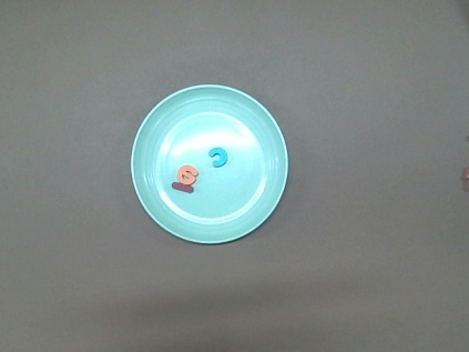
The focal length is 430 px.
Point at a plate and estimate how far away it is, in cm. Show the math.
Position in the image: (210, 153)
Opposite edges: (154, 108), (265, 220)
Span in pixels = √((265 - 154)² + (220 - 108)²) = 158 px
Actual span ≈ 19.9 cm
Distance from the camera = focal length × actual span / span in pixels = 430 × 19.9 / 158 = 54.2 cm
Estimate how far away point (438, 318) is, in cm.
58.8
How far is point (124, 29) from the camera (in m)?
0.547
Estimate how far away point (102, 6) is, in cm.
54.4
